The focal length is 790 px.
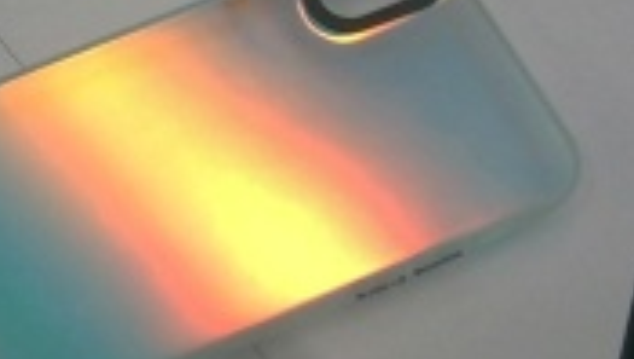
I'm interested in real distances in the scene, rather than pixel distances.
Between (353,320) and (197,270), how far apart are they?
3.4 cm

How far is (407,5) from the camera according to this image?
0.185 metres

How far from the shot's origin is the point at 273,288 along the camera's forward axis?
0.162m

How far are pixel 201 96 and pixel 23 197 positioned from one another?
0.146ft

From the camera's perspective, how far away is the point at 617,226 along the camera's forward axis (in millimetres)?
183

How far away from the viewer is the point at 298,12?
18.3 centimetres

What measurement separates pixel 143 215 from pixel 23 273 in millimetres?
28

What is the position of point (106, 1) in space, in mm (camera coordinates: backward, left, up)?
(-187, 51, 43)

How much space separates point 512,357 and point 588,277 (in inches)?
0.95

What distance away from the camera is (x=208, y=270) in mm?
160

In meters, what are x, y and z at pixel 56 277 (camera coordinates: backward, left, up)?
(-0.156, 0.054, -0.020)

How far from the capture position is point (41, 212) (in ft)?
0.526

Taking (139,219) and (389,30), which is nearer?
(139,219)

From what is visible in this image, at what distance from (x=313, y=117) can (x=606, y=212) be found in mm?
65

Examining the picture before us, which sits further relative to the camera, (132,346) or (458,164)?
(458,164)

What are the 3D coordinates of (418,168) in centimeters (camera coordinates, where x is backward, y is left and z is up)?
(-17.5, -2.0, 0.2)

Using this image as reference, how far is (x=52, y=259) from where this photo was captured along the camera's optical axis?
0.517ft

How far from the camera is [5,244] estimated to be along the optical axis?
0.157m

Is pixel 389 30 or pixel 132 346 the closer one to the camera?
pixel 132 346

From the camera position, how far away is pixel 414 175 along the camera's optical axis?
0.174 meters

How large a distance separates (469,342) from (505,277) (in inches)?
0.64
